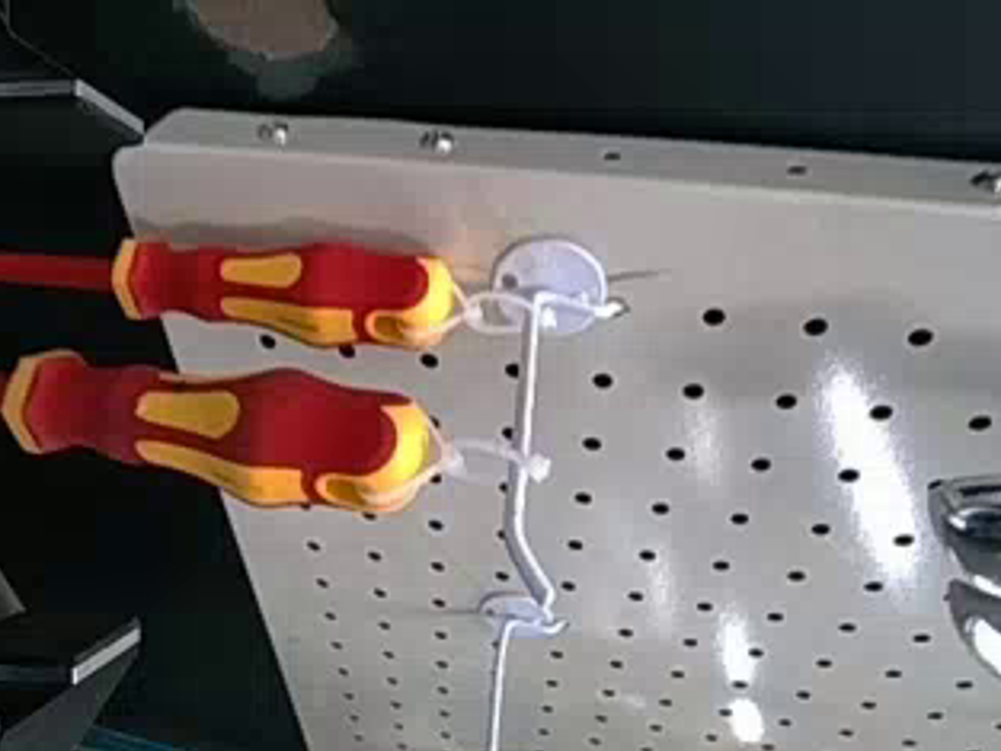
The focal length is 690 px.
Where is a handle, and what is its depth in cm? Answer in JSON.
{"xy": [337, 295], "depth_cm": 19.0}
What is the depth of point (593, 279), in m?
0.20
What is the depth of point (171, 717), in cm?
62.9
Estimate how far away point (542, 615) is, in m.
0.32
